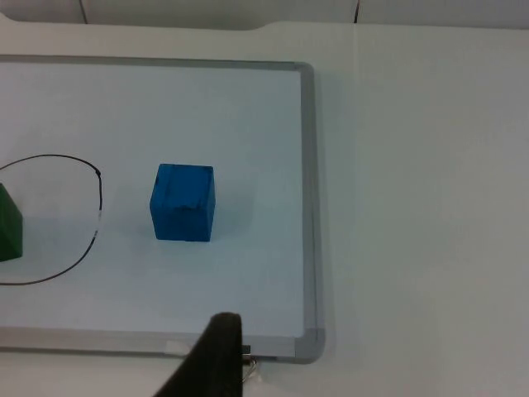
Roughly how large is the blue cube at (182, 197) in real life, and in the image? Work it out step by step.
Physical size ≈ 6.8 cm
Endpoints: (180, 239), (184, 164)
Apparent size = sqrt((184 - 180)^2 + (239 - 164)^2) = 75 px
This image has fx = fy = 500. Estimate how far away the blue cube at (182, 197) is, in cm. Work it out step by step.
Distance from the camera = focal length * physical size / apparent size = 500 * 6.8 / 75 = 45.3 cm
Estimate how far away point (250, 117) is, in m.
0.573
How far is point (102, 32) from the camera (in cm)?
69.6
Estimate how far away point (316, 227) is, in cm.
47.7
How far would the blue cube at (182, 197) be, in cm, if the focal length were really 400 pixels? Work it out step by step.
Distance from the camera = focal length * physical size / apparent size = 400 * 6.8 / 75 = 36.3 cm
